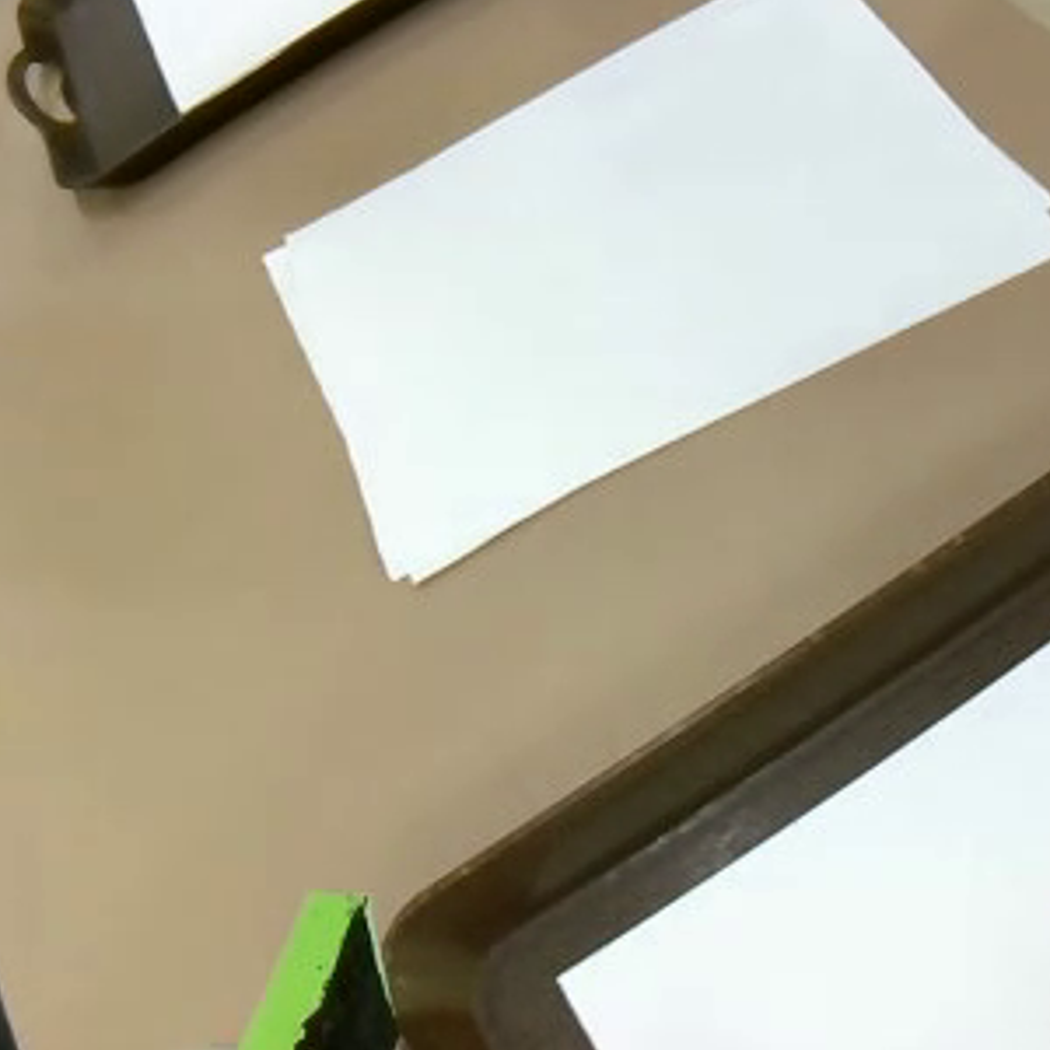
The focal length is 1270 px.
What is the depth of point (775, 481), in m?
0.454
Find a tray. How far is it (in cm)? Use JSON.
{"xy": [89, 85], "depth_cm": 68.5}
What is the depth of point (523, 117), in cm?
57.7
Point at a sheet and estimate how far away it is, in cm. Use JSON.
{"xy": [757, 190], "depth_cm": 52.2}
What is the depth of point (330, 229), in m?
0.570
